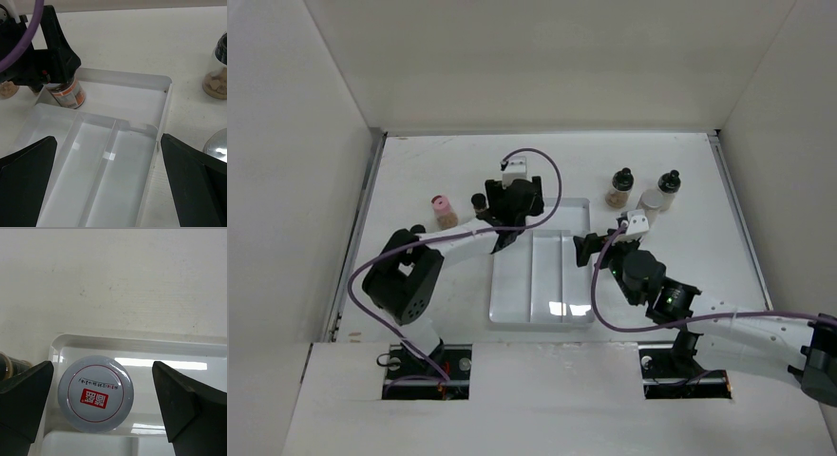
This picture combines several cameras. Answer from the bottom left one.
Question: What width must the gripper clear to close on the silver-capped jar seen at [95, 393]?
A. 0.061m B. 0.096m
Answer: A

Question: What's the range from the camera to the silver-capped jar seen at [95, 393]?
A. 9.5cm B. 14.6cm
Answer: B

